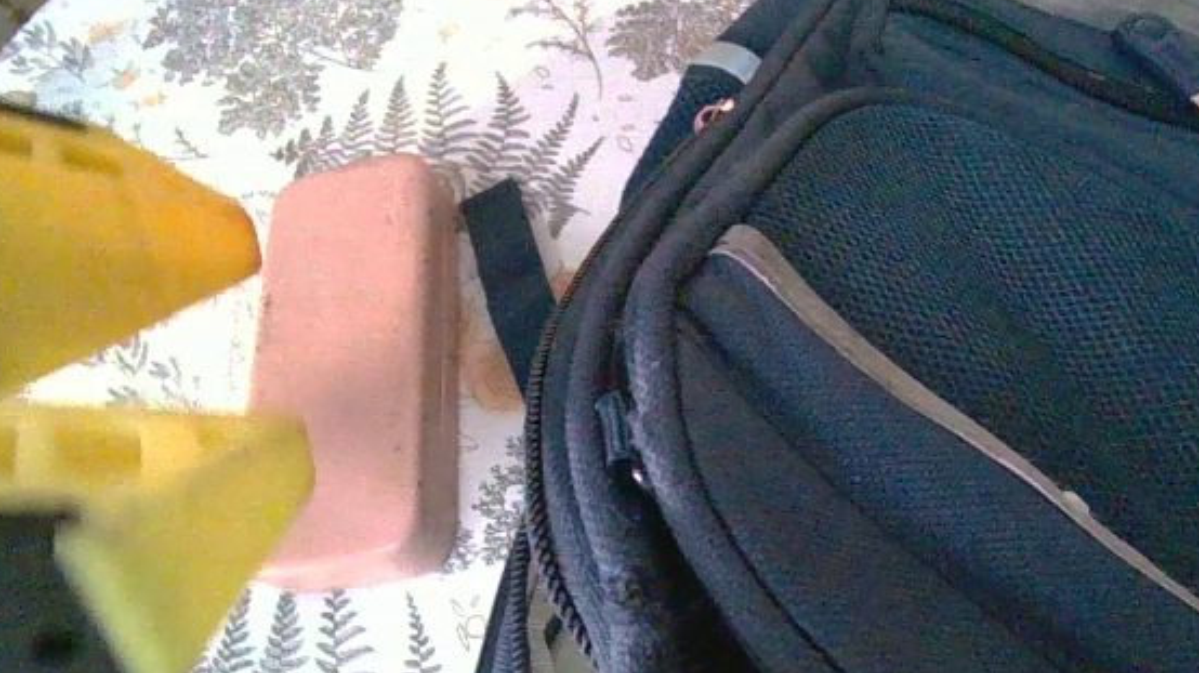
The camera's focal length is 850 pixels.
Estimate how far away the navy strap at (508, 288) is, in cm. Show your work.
Physical size: about 2.4 cm
Edges: (488, 295), (546, 277)
Apparent size = sqrt((546 - 488)^2 + (295 - 277)^2) = 61 px
Distance = focal length * physical size / apparent size = 850 * 2.4 / 61 = 33.4 cm
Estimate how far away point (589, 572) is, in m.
0.09
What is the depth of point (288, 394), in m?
0.29
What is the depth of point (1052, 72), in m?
0.21
